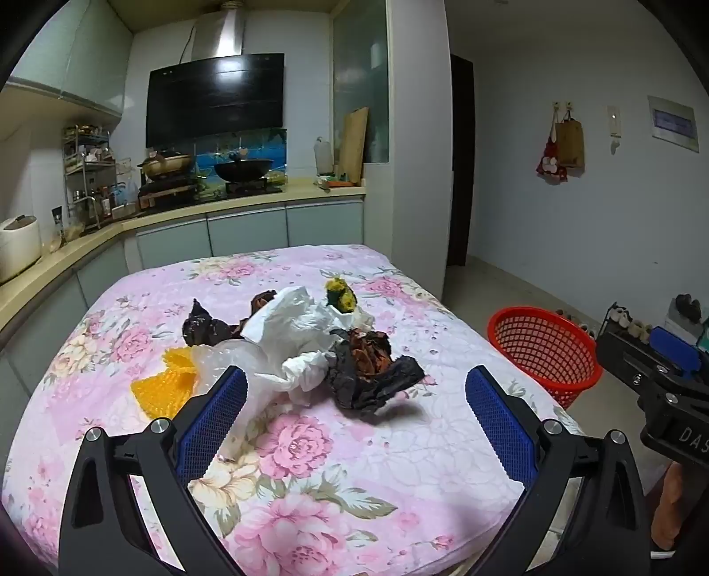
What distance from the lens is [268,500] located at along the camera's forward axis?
143 millimetres

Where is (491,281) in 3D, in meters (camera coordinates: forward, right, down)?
(2.169, 1.199, -0.117)

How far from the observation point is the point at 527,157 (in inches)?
63.34

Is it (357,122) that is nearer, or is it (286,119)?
(357,122)

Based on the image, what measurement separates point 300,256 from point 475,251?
89.95 inches

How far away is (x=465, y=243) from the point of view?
2.455 meters

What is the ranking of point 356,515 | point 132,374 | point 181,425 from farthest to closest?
point 132,374 → point 356,515 → point 181,425

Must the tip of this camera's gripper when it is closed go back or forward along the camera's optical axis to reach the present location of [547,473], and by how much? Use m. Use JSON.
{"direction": "back", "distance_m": 0.085}

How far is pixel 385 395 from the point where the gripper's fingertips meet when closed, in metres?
0.083

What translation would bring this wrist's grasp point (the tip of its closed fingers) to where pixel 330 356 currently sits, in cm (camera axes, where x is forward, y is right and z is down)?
(10.0, -2.0, 1.9)

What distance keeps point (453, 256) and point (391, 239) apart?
1.558 metres

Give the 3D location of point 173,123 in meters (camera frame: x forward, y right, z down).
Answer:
(1.069, -1.026, -0.971)

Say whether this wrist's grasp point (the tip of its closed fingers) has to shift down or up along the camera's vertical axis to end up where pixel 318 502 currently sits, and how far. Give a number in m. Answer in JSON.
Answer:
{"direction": "down", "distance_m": 0.107}

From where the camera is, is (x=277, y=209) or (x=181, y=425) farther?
(x=277, y=209)

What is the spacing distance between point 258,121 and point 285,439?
164.2cm

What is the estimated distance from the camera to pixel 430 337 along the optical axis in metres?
0.321

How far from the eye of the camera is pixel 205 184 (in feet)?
4.628

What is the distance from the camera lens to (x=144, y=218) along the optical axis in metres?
0.904

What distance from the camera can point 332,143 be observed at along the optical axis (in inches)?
62.38

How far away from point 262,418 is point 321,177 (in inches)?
63.80

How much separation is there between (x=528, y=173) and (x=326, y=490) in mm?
2300

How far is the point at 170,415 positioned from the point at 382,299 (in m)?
0.314

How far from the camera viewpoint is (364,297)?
409 mm

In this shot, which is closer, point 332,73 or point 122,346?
point 122,346

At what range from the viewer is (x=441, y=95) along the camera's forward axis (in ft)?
2.995

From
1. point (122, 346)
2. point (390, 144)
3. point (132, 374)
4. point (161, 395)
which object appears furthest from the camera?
point (390, 144)

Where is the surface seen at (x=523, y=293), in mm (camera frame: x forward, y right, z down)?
(1939, 1398, -8)
